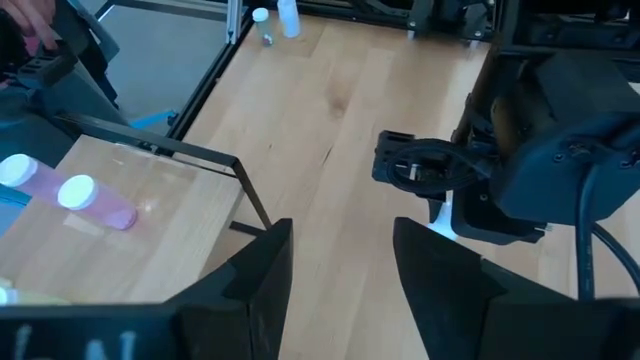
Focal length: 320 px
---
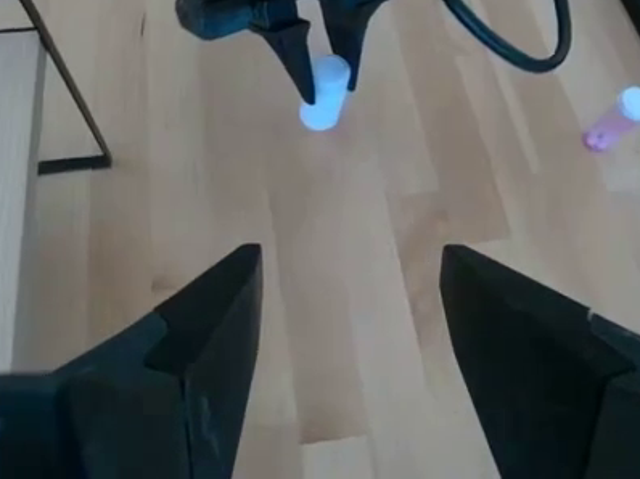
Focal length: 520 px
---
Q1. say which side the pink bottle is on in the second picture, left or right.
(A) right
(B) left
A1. (A)

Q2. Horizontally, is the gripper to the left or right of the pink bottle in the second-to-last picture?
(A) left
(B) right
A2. (B)

